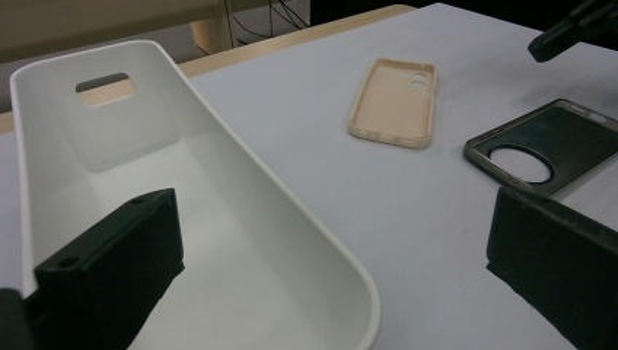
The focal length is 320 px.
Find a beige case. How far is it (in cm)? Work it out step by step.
Location: (391, 120)
Edges: (357, 98), (431, 106)
Size in the image = sqrt((431 - 357)**2 + (106 - 98)**2) = 74 px
Real size ~ 8.3 cm
Distance = focal length * real size / size in the image = 320 * 8.3 / 74 = 35.9 cm
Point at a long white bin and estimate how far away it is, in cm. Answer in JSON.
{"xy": [273, 289], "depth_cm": 20.0}
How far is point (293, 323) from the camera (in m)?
0.186
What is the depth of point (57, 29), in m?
1.297
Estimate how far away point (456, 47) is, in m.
0.475
